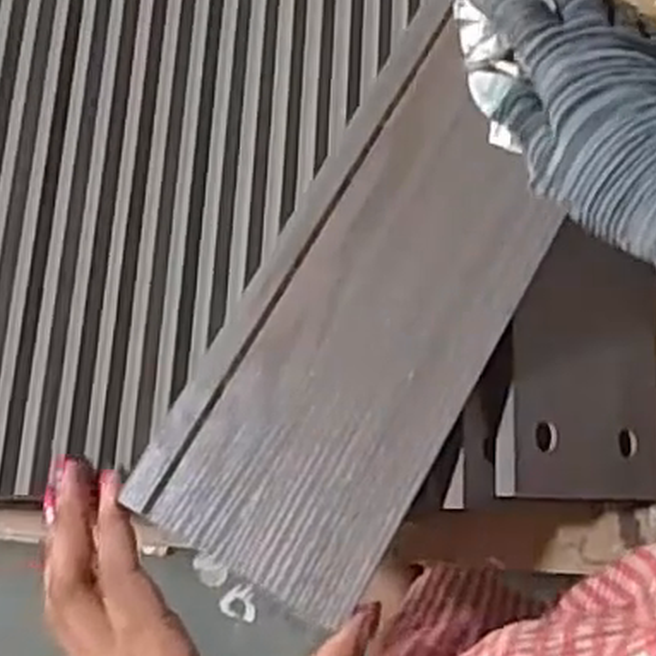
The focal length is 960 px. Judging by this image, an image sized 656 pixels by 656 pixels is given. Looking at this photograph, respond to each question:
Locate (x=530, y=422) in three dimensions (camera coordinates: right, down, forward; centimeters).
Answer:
(9.9, 4.5, 46.0)

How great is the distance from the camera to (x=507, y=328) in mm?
450

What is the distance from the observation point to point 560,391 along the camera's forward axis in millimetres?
471

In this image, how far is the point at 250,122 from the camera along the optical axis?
49.9 cm

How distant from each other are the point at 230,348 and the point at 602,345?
7.38 inches

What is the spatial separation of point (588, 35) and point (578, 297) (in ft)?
0.426

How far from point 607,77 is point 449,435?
0.578 feet

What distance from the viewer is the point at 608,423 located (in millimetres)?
495

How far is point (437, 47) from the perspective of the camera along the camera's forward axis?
1.552 ft

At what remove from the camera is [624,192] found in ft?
1.271

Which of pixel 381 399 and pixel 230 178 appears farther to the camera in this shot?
pixel 230 178

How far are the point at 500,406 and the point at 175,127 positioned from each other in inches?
8.68

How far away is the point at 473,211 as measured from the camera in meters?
0.451

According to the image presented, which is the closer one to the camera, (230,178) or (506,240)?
(506,240)

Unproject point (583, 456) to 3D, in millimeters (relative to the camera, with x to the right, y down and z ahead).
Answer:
(131, 66, 484)

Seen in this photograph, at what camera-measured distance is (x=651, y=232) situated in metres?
0.383

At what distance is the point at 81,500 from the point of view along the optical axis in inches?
17.89

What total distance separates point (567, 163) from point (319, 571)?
20.9 centimetres

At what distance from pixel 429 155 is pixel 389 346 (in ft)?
0.318

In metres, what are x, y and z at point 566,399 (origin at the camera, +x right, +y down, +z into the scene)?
(0.120, 0.036, 0.473)
